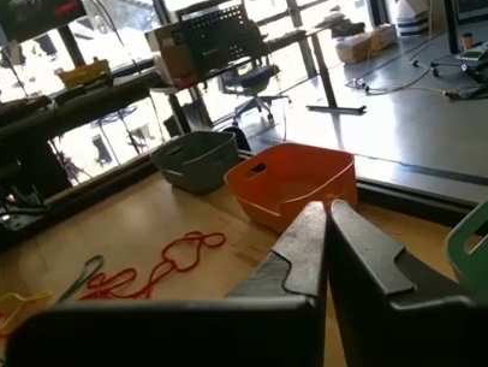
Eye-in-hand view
[request] Is the orange basket at pixel <295, 175> inside 12in of the manipulator's finger tips? Answer yes or no.
[reply] no
